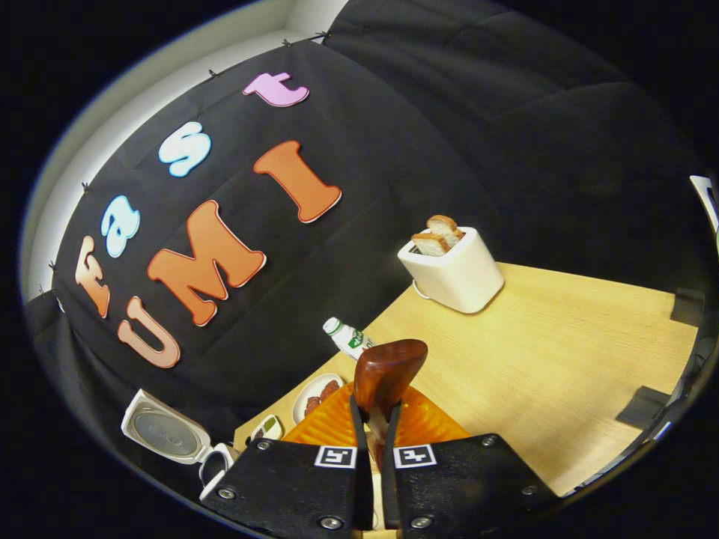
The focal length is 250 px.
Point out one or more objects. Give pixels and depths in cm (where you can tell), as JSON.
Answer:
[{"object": "small dish", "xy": [266, 428], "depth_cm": 53.7}, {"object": "wooden table", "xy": [565, 359], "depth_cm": 20.9}, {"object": "white toaster", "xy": [452, 269], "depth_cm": 37.3}, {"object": "cooker", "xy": [168, 434]}, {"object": "small white bottle", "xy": [349, 338], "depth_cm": 42.0}, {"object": "wooden spoon", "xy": [389, 367], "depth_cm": 8.7}]

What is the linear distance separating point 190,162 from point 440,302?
35.01 inches

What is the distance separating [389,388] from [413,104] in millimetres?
960

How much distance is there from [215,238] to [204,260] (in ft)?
0.282

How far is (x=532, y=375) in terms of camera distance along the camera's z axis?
0.234m

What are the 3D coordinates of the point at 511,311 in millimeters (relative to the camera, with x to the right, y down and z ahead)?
(272, 84, 358)

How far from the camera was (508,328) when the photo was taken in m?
0.335

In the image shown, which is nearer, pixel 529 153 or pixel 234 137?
pixel 529 153

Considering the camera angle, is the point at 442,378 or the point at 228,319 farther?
the point at 228,319

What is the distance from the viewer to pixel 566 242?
56.1 cm

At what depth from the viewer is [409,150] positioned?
692mm

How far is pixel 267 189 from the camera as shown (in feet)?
2.083

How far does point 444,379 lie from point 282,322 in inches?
20.70

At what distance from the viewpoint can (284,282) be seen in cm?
68.7

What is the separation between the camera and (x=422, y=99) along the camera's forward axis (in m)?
0.615

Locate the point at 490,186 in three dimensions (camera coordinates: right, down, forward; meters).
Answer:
(0.460, -0.337, 0.704)

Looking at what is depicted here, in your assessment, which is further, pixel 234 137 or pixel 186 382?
pixel 186 382

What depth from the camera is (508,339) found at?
31.8 centimetres
